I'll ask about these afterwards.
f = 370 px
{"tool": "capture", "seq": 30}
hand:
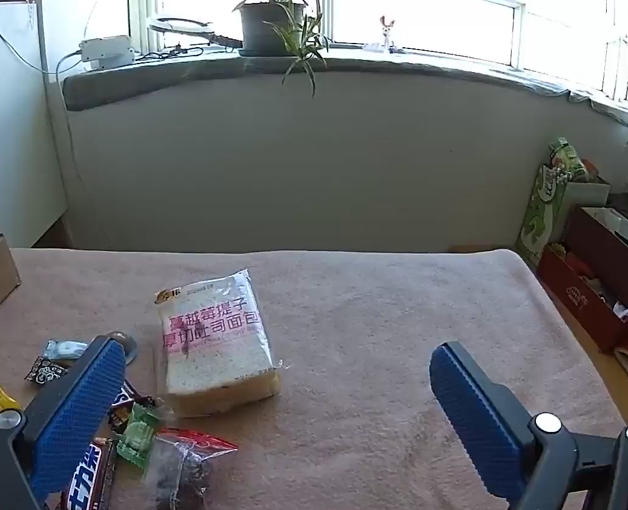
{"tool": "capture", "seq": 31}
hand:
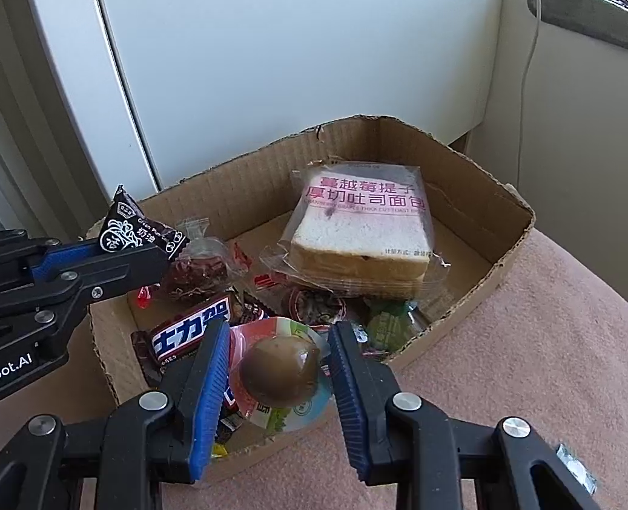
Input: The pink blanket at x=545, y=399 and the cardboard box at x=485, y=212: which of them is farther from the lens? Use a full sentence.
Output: Of the pink blanket at x=545, y=399 and the cardboard box at x=485, y=212, the one sitting further away is the cardboard box.
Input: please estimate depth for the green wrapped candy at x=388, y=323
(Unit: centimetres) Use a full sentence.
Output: Looking through the camera, the green wrapped candy at x=388, y=323 is about 22.0cm away.
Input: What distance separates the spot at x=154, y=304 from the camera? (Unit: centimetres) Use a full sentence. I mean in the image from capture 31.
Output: The z-distance from the camera to the spot at x=154, y=304 is 24.1cm.
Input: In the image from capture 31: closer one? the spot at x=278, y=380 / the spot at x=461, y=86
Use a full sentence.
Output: Checking the spot at x=278, y=380 against the spot at x=461, y=86, the one with less depth is the spot at x=278, y=380.
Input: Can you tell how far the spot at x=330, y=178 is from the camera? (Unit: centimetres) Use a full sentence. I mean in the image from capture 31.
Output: Relative to the camera, the spot at x=330, y=178 sits at a depth of 24.8cm.
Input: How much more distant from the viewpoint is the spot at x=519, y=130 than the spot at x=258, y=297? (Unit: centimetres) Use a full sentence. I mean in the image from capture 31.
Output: Seen from the camera, the spot at x=519, y=130 lies further off than the spot at x=258, y=297 by about 36.2cm.
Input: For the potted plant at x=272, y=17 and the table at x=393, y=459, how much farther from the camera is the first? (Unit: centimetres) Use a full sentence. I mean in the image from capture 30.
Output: Behind the table at x=393, y=459, at a greater camera distance, sits the potted plant at x=272, y=17, by 41.4cm.
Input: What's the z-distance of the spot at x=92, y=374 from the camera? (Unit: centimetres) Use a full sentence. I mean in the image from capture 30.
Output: The spot at x=92, y=374 is at a depth of 8.1cm.
